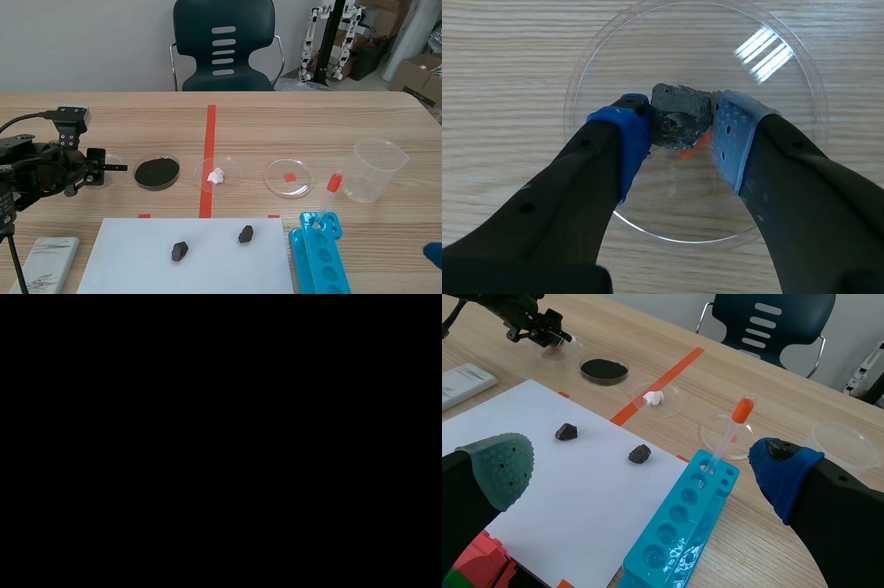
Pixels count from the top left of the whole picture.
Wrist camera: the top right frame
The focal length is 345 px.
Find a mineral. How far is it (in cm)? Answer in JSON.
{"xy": [678, 114], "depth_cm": 13.6}
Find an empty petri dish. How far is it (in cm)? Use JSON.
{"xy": [656, 40], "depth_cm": 13.8}
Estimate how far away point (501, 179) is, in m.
0.140
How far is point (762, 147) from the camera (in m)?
0.107
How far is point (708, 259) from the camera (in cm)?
12.8
